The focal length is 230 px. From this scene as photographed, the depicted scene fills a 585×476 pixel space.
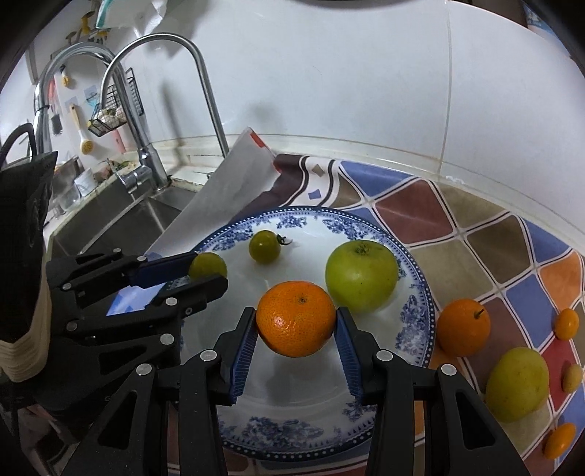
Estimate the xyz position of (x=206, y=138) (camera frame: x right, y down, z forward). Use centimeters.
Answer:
(-17.6, -22.1, 37.8)

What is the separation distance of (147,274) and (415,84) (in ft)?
0.929

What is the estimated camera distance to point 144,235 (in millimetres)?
316

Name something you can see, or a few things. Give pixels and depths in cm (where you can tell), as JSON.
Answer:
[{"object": "yellow-green apple", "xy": [517, 385]}, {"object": "blue-and-white plate", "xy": [417, 330], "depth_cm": 13.0}, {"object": "green apple", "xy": [361, 275], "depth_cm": 13.1}, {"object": "small green fruit", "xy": [208, 266], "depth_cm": 15.6}, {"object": "orange", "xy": [296, 319], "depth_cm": 9.9}]

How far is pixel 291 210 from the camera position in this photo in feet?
0.763

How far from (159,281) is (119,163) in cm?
91.1

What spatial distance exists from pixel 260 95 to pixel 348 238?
0.763 ft

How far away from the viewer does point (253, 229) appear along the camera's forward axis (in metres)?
0.225

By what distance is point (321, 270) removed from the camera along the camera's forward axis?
0.186 m

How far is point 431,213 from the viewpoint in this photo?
202 millimetres

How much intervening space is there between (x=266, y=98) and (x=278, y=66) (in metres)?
0.052

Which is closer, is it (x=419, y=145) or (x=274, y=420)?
(x=274, y=420)

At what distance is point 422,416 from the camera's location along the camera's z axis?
0.096 meters

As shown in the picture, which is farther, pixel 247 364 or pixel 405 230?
pixel 405 230

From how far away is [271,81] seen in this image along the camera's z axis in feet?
0.757

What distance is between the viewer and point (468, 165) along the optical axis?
0.173m

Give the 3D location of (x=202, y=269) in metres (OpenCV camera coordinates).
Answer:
(-0.069, 0.013, 0.156)

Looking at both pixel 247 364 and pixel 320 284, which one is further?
pixel 320 284
